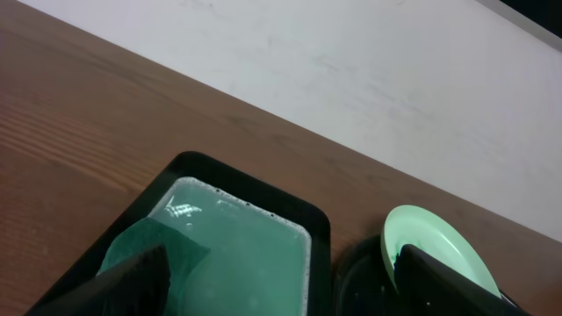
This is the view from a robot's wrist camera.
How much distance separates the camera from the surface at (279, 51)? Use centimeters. approximately 54.1 cm
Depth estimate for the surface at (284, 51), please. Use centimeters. approximately 54.1 cm
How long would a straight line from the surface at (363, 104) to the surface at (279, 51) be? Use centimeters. approximately 20.1 cm
